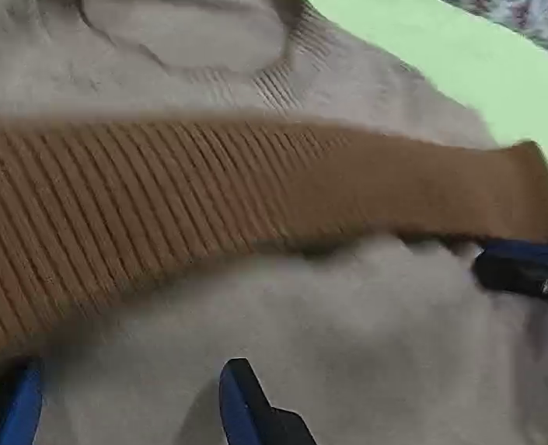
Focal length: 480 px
Do you see a small beige sweater anywhere? (yes/no) -> yes
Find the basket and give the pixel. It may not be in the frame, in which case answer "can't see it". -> can't see it
Depth to the spot at pixel (20, 306), please. Report lengths in inches. -> about 3.9 inches
